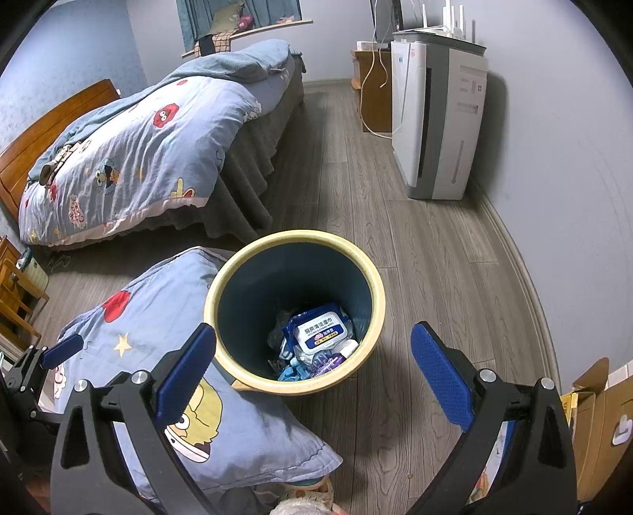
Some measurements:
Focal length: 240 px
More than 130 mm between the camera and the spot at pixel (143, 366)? yes
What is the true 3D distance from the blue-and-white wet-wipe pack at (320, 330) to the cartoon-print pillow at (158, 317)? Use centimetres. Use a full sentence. Between the blue-and-white wet-wipe pack at (320, 330) and the cartoon-print pillow at (158, 317), the distance is 31.0 cm.
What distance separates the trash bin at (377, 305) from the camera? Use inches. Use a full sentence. From the lens, the trash bin at (377, 305) is about 12.0 in away.
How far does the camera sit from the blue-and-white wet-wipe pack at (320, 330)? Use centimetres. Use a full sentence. The blue-and-white wet-wipe pack at (320, 330) is at a depth of 45.5 cm.
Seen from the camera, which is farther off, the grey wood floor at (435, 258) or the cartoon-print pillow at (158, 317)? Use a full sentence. Between the grey wood floor at (435, 258) and the cartoon-print pillow at (158, 317), the greater distance from the camera belongs to the grey wood floor.
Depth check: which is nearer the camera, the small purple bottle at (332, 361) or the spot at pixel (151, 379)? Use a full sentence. Of the small purple bottle at (332, 361) and the spot at pixel (151, 379), the camera is closer to the spot at pixel (151, 379).
